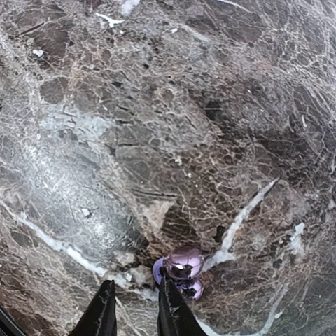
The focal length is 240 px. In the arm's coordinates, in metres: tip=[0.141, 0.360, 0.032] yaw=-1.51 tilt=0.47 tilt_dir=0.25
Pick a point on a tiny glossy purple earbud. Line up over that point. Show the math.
Tiny glossy purple earbud: pixel (182, 270)
Going straight down, the gripper lands at: (141, 270)
Gap right in the image: about 0.020 m
Gap up in the image: about 0.007 m
Image right, in the arm's axes = (cos(yaw), sin(yaw)) = (cos(-1.51), sin(-1.51)) = (0.061, -0.998)
Image up, in the arm's axes = (-sin(yaw), cos(yaw)) = (0.998, 0.061)
Move = gap right * image right + gap up * image up = 0.020 * (0.061, -0.998) + 0.007 * (0.998, 0.061) = (0.008, -0.020) m
Target = tip + move = (0.141, 0.360) + (0.008, -0.020) = (0.149, 0.340) m
Length of the move = sqrt(0.008^2 + (-0.020)^2) = 0.022 m
Already lined up (within 0.02 m)? 0.022 >= 0.02, so no
